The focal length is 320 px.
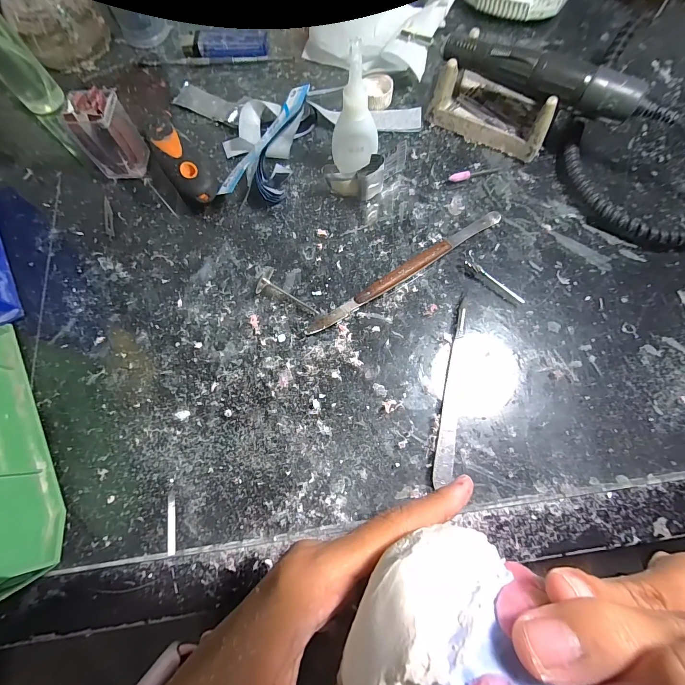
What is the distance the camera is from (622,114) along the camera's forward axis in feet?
0.745

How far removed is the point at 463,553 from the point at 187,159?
0.976ft

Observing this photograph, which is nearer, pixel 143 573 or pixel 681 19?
pixel 143 573

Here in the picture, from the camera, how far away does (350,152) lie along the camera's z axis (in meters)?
0.253

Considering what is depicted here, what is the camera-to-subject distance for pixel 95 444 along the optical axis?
214 mm

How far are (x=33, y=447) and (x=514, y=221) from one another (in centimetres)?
37.6

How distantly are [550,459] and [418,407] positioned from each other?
8.7 cm

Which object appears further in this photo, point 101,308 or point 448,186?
point 448,186

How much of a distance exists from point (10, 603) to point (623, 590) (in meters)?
0.303

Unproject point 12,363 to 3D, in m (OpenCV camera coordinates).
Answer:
(-0.228, 0.015, 0.223)

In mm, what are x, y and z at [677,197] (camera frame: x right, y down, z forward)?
(266, -115, 258)

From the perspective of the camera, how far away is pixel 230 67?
31.6 centimetres

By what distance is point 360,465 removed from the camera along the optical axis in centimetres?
20.9

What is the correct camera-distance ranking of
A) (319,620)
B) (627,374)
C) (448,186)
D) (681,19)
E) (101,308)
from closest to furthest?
(319,620) < (627,374) < (101,308) < (448,186) < (681,19)

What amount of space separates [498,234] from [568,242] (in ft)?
0.174

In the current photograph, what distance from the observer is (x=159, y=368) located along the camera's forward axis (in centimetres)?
22.7

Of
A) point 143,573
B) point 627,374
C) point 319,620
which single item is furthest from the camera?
point 627,374

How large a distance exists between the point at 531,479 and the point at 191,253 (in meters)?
0.287

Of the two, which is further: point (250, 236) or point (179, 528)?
point (250, 236)

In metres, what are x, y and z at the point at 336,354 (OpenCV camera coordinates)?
(-0.004, 0.008, 0.227)

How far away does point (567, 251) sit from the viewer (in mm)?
247

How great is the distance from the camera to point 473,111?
0.916 feet

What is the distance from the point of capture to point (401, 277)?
0.237 meters
